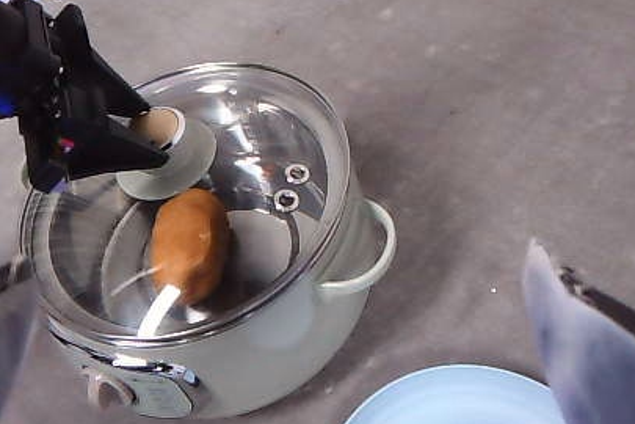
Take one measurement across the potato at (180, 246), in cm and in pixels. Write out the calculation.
True size ≈ 5.6 cm
Endpoints: (151, 246), (228, 246)
Apparent size = 228 - 151 = 77 px
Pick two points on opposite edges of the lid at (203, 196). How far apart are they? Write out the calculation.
True size ≈ 23.8 cm
Endpoints: (67, 326), (316, 91)
Apparent size = √((316 - 67)² + (326 - 91)²) = 342 px
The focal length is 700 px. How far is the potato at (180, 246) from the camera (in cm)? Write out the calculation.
Distance = focal length × true size / apparent size = 700 × 5.6 / 77 = 50.9 cm
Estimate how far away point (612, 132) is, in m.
0.612
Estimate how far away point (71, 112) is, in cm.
39.5
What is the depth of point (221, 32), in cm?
81.0
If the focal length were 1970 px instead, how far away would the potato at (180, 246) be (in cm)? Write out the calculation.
Distance = focal length × true size / apparent size = 1970 × 5.6 / 77 = 143.3 cm
